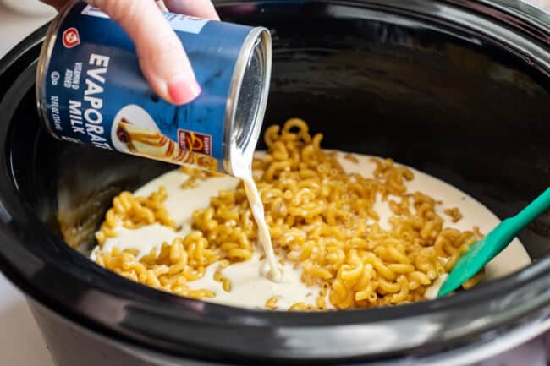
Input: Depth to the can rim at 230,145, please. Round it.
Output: 49cm
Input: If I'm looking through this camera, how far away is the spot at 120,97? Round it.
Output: 49cm
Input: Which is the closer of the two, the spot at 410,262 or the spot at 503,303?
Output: the spot at 503,303
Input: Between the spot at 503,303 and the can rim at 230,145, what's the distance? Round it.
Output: 15cm
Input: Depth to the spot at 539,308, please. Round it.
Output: 44cm
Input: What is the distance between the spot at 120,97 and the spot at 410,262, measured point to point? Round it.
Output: 22cm
